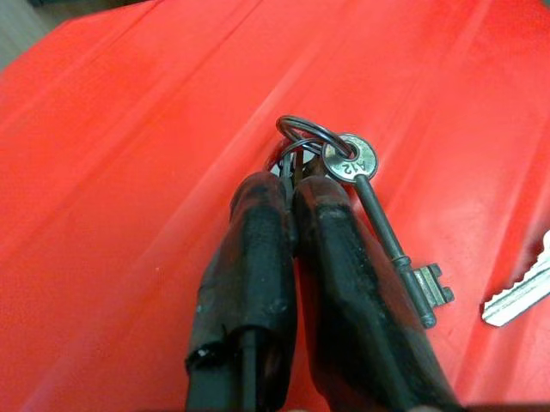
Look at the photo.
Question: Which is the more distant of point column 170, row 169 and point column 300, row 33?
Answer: point column 300, row 33

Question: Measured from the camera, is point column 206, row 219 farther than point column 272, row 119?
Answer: no

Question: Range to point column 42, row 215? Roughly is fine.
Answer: 5 inches

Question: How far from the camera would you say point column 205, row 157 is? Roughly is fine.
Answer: 5 inches

